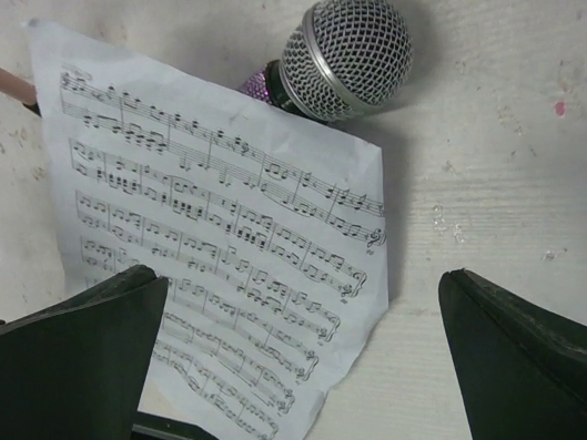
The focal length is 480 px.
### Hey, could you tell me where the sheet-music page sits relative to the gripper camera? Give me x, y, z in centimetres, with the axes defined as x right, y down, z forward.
[-5.0, -1.3, 25.3]

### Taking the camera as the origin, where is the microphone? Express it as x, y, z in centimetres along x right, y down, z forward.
[1.1, -5.5, 18.7]

